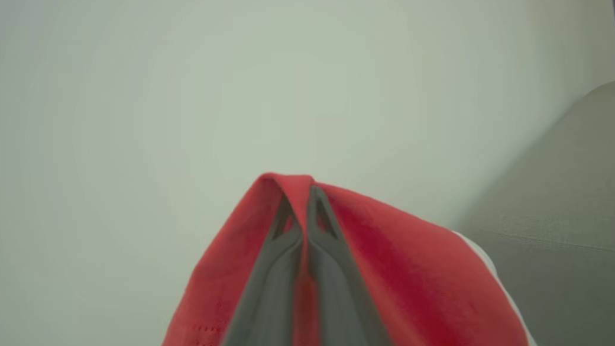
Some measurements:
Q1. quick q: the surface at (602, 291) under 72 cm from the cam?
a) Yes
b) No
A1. a)

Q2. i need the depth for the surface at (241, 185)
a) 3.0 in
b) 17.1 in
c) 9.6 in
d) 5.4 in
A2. b)

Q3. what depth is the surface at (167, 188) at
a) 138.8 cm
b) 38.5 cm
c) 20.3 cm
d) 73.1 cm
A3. b)

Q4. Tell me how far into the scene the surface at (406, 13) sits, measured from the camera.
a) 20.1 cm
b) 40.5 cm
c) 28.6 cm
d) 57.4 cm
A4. d)

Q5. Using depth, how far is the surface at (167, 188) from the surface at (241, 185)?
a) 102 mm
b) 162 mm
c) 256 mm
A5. a)

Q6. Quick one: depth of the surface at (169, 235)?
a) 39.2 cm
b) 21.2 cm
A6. a)

